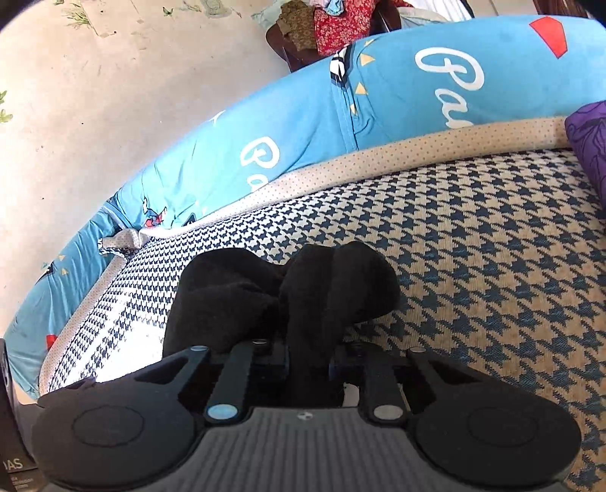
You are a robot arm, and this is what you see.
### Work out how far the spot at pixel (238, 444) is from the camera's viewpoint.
around 4.7 cm

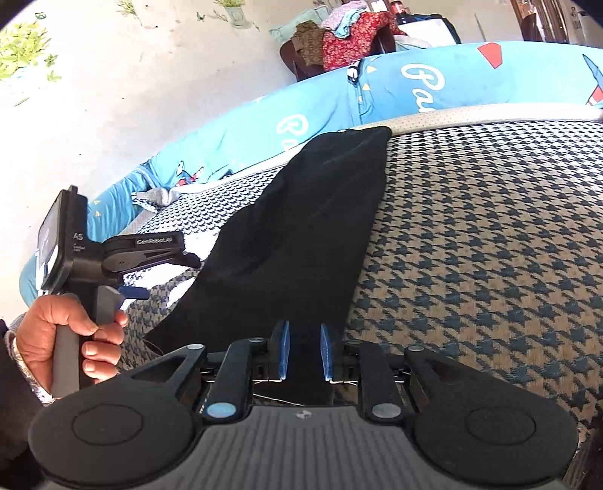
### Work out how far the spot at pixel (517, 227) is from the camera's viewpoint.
around 20.9 cm

